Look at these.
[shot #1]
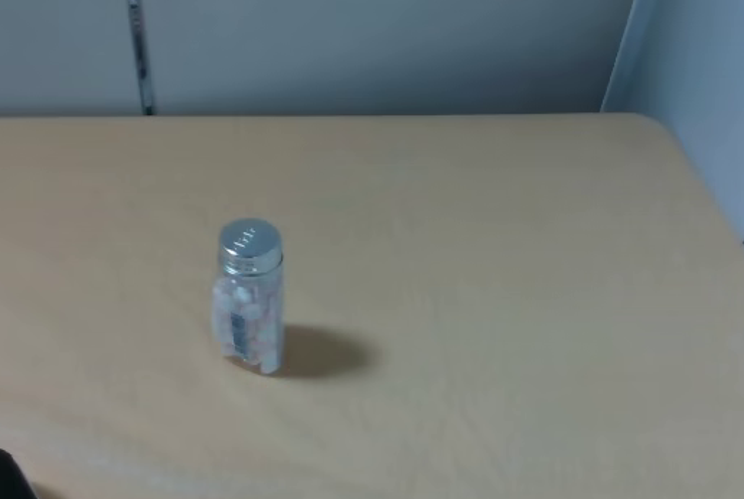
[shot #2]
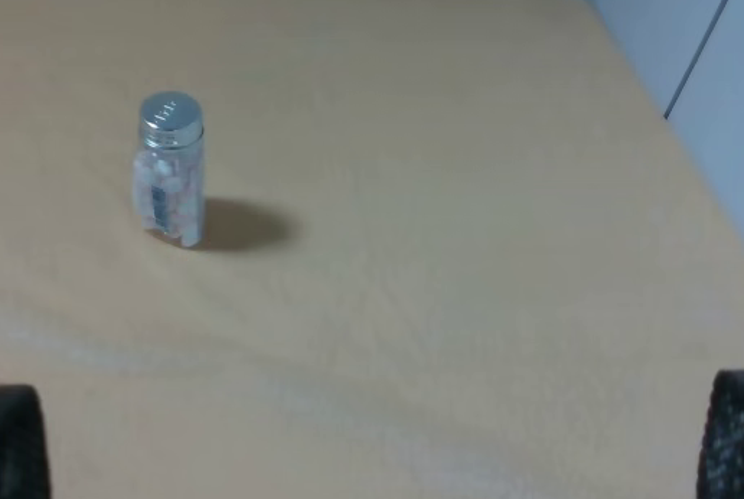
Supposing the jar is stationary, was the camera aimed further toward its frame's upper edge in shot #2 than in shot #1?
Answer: No.
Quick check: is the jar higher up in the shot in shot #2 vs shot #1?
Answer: Yes.
